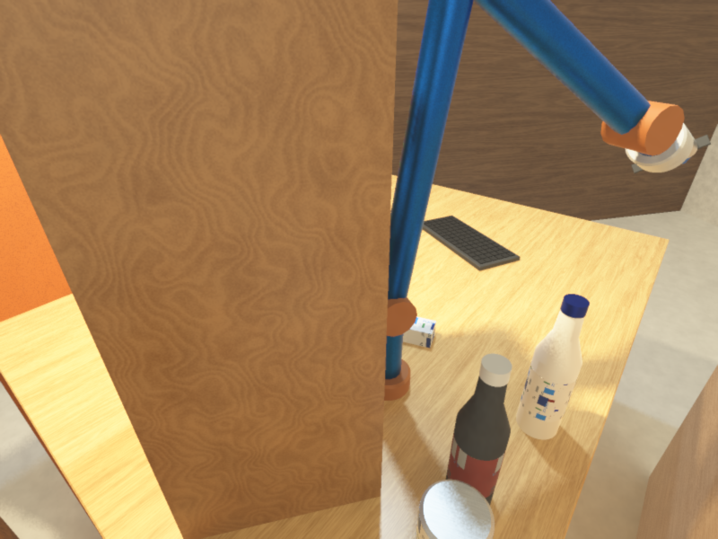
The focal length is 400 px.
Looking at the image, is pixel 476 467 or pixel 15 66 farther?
pixel 476 467

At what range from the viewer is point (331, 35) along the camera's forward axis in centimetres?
25.0

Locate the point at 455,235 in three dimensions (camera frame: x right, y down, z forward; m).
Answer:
(0.277, -0.096, 1.151)

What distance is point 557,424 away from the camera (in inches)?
23.02

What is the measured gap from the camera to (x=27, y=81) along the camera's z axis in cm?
22.8

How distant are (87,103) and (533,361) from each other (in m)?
0.56

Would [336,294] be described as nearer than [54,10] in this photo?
No

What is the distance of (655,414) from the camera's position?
5.732 feet

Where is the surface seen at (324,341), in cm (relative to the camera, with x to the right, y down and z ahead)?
(-3.2, 6.7, 37.3)

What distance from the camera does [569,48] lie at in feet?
1.46

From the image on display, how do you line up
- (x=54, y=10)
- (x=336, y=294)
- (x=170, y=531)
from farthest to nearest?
(x=170, y=531)
(x=336, y=294)
(x=54, y=10)

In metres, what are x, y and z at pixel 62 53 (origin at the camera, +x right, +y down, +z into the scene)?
(-0.166, -0.121, 0.225)

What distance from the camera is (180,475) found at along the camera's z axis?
42.0cm

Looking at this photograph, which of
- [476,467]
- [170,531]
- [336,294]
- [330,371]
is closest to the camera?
[336,294]

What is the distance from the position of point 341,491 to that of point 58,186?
0.44 meters

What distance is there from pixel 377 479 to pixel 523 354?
392 millimetres

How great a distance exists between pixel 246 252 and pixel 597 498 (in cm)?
168.9

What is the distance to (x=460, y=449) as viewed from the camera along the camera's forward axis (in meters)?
0.46

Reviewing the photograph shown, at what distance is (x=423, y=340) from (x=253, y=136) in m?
0.58

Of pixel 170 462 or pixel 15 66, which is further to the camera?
pixel 170 462

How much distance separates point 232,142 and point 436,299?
2.314 feet

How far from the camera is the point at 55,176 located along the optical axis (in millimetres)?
255

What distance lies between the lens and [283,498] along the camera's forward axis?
1.575 ft
